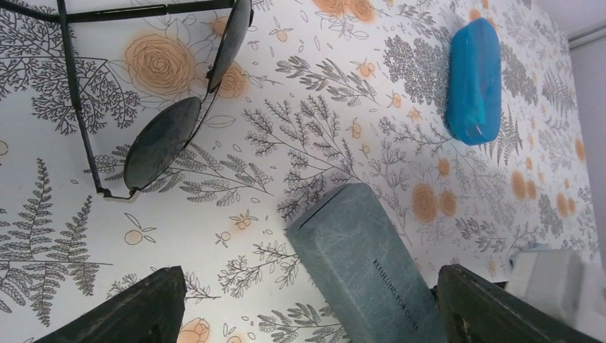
How far do I shift left or right to line up with the floral table cover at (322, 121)? Tell me briefly. Probably 1.1 centimetres right.
Can you tell me the distance from the gripper's fingers to the blue case at (474, 96)? Tell me briefly. 31.6 centimetres in a straight line.
What is the projected distance from the fingertips to the floral table cover along the approach direction? Tell me briefly. About 17.5 centimetres, forward only.
